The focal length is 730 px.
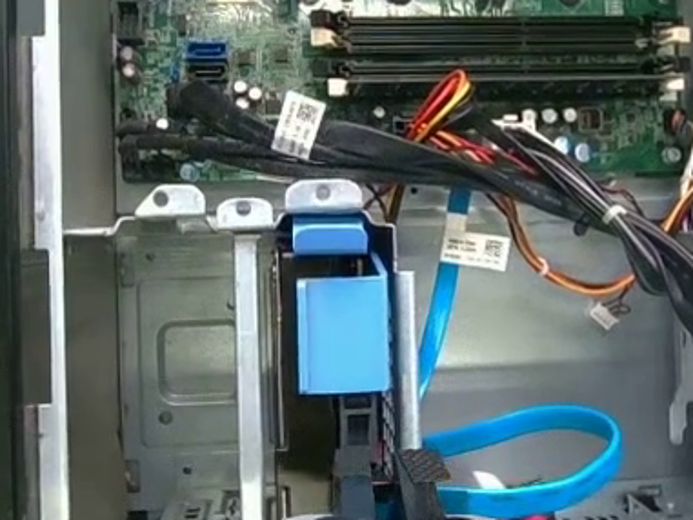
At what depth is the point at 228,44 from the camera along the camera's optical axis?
0.295 meters

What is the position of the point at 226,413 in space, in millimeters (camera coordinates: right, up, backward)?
(-52, -66, -316)

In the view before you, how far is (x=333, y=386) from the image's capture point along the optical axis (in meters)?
0.165

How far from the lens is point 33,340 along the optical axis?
14.7cm

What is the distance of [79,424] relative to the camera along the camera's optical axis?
238 millimetres

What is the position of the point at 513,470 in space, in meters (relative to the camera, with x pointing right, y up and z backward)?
(0.075, -0.093, -0.330)

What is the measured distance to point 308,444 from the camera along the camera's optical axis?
0.170 metres

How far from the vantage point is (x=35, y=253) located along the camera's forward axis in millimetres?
146

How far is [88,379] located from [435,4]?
0.204 metres

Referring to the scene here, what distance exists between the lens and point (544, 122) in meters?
0.304

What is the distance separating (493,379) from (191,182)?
6.25 inches

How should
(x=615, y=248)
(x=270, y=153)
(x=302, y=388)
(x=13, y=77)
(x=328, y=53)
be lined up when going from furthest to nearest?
(x=615, y=248) → (x=328, y=53) → (x=270, y=153) → (x=302, y=388) → (x=13, y=77)

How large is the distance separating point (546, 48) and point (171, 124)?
6.26 inches

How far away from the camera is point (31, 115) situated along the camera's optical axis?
147 millimetres

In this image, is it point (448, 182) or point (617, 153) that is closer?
point (448, 182)

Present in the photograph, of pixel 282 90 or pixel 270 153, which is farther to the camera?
pixel 282 90

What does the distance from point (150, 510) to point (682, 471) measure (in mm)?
237

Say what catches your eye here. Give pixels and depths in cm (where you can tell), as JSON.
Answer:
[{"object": "light-blue flat cable", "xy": [546, 499]}, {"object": "disk", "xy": [339, 326], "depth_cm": 16.4}]
